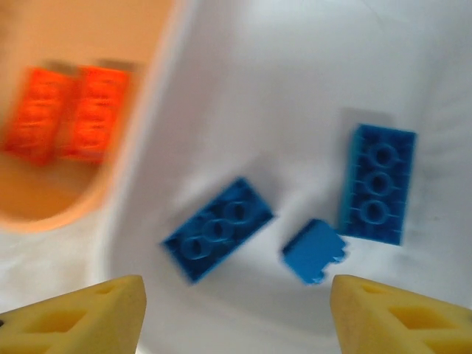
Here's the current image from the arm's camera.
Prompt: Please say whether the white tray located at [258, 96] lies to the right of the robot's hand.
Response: Yes.

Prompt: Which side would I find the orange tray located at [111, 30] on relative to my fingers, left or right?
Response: Left.

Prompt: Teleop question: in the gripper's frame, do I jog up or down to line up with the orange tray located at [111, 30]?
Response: Up.

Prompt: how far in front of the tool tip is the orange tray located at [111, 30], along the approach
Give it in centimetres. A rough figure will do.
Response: Approx. 17 cm.

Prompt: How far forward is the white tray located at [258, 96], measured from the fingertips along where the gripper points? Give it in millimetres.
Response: Approx. 133 mm.

